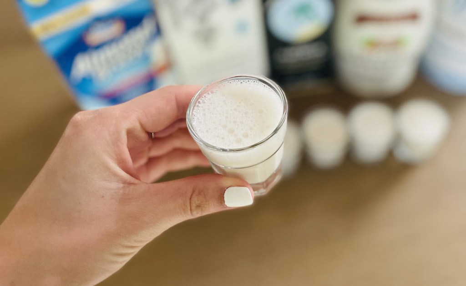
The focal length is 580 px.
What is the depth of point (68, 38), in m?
0.386
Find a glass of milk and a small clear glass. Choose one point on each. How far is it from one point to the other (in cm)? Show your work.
Glass of milk: at (241, 128), depth ≈ 27.6 cm
Small clear glass: at (249, 156), depth ≈ 26.8 cm
Gap across the image ≈ 1.4 cm
Depth gap = 27.6 - 26.8 = 0.8 cm
Total distance = √(gap across the image² + depth gap²) = √(1.4² + 0.8²) = 1.6 cm
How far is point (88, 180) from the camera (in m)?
0.270
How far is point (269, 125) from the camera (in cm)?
27.4
